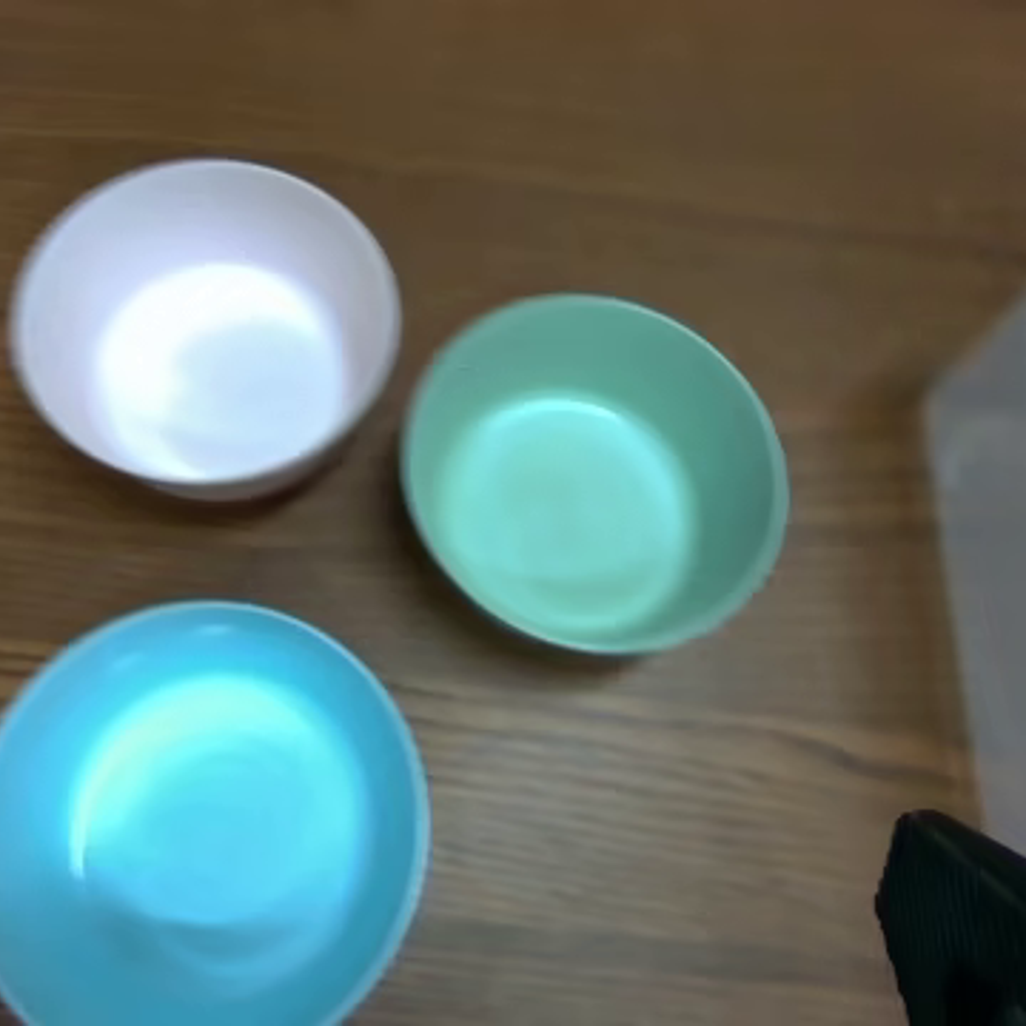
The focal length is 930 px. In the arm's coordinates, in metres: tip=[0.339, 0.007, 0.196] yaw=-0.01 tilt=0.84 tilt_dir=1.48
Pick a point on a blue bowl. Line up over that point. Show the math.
Blue bowl: pixel (200, 782)
Going straight down, the gripper lands at: (371, 867)
Offset right in the picture ≈ -0.053 m
Offset up in the picture ≈ 0.024 m
Picture right, in the arm's axes = (cos(yaw), sin(yaw)) = (cos(-0.01), sin(-0.01)) = (1.000, -0.010)
Picture up, in the arm's axes = (-sin(yaw), cos(yaw)) = (0.010, 1.000)
Move = offset right × picture right + offset up × picture up = -0.053 × (1.000, -0.010) + 0.024 × (0.010, 1.000) = (-0.053, 0.025) m
Goal = tip + move = (0.339, 0.007) + (-0.053, 0.025) = (0.286, 0.032) m
Length of the move = √((-0.053)² + 0.025²) = 0.059 m
Lined up already (within 0.02 m)? 0.059 ≥ 0.02, so no
